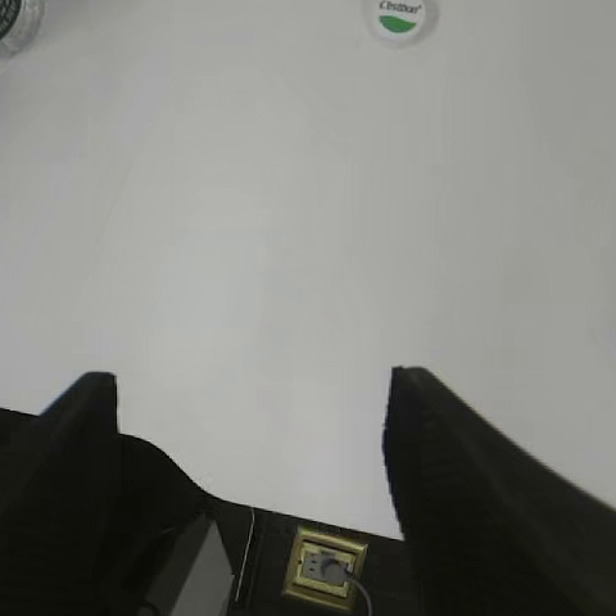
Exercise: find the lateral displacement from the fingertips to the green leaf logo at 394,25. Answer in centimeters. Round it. right by 9
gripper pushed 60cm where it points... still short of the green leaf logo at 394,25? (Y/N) N.
